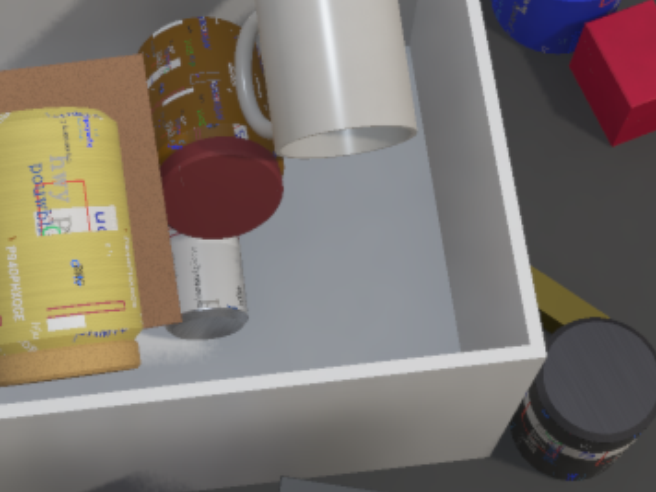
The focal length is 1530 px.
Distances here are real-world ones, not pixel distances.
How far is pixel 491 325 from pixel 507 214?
10.0 cm

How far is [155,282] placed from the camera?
859mm

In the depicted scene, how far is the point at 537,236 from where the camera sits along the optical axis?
1023 mm

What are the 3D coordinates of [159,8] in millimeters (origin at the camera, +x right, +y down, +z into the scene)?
(-108, -152, 973)

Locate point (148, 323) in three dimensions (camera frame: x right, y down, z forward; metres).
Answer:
(-0.101, 0.044, 0.858)

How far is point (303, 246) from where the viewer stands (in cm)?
101.2

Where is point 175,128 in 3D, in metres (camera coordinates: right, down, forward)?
(-0.087, -0.068, 0.873)

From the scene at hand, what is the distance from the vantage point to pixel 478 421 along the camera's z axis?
0.874 meters

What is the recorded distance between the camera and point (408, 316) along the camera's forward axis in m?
0.997

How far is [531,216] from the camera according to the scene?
1028 millimetres

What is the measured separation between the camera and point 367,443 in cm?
89.1

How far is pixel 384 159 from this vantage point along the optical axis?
3.399 feet

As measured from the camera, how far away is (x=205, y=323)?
0.951 meters
